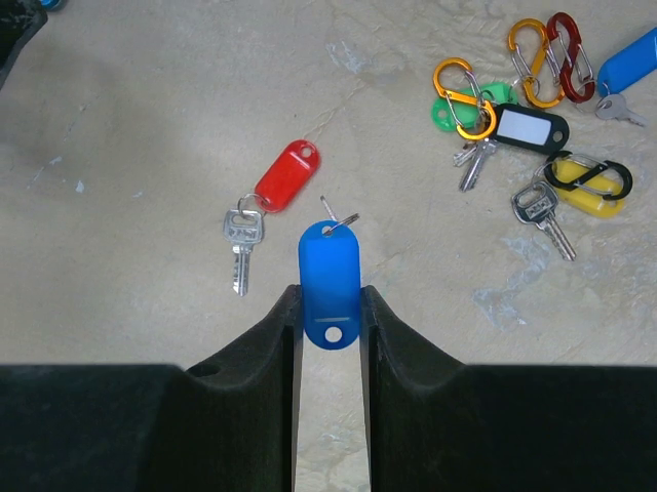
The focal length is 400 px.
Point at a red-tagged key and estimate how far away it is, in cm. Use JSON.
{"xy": [298, 163], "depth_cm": 23.9}
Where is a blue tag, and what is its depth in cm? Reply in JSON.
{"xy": [330, 258], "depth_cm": 14.4}
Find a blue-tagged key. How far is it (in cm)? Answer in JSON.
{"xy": [634, 62], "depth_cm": 22.1}
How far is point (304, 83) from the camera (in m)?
0.238
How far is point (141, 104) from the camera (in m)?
0.243
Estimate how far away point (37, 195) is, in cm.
25.2
